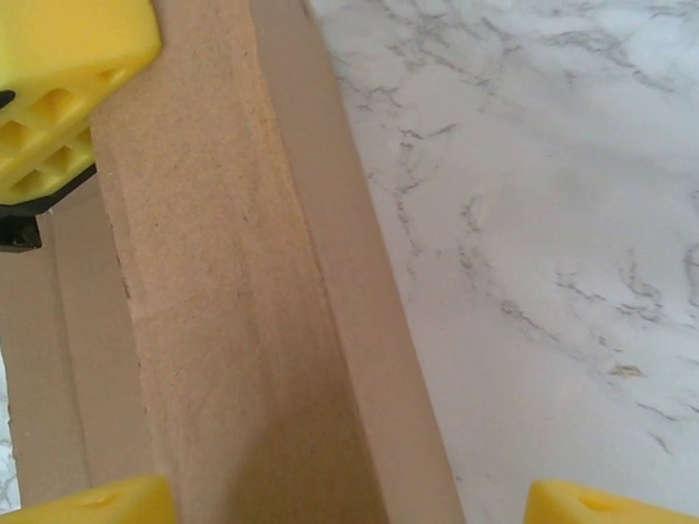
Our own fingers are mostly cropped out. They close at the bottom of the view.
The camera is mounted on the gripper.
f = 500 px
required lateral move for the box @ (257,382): Left.
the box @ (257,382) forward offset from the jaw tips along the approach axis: 19 mm.
